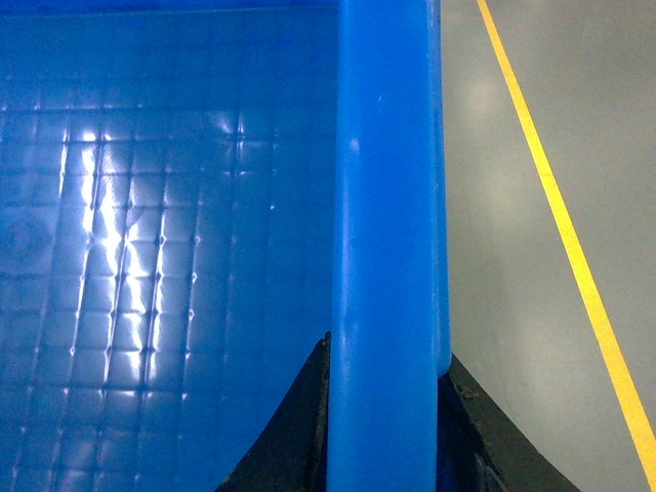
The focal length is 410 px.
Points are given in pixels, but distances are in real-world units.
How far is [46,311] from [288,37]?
21.2cm

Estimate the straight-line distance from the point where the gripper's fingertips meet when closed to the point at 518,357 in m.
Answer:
1.163

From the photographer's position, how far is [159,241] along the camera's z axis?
0.233 m

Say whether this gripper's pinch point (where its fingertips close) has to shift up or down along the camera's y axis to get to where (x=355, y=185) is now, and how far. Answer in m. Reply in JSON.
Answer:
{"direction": "up", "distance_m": 0.034}

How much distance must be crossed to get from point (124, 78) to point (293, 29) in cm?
10.9

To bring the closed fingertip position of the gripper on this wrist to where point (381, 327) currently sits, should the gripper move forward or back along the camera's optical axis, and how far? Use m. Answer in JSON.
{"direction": "back", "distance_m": 0.036}

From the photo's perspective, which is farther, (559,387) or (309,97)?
(559,387)

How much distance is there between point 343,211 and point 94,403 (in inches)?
8.55

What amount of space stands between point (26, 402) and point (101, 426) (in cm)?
4.6

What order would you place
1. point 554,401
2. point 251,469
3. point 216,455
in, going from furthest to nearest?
point 554,401 → point 216,455 → point 251,469

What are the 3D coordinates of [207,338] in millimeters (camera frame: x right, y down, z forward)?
(-69, 46, 220)

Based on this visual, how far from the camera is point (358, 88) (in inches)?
2.79

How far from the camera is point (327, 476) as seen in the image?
63 millimetres

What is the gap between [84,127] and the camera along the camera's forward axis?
25.1 centimetres

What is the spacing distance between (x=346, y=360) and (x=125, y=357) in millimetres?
199

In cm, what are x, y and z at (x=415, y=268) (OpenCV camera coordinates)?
(1.3, 0.2, 6.6)

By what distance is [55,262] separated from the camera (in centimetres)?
23.6

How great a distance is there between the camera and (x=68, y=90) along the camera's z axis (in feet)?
0.838

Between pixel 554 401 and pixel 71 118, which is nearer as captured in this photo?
pixel 71 118

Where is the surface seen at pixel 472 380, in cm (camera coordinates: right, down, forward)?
(2.7, 2.6, 8.2)

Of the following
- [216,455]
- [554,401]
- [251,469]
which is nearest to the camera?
[251,469]

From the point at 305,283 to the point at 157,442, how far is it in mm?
112

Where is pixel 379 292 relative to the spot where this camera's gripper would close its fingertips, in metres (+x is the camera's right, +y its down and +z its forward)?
(-0.002, -0.017, -0.036)

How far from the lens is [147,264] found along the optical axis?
0.759 feet

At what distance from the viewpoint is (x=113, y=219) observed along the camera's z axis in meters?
0.238

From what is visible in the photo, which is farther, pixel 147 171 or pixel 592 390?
pixel 592 390

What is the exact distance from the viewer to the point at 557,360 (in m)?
1.133
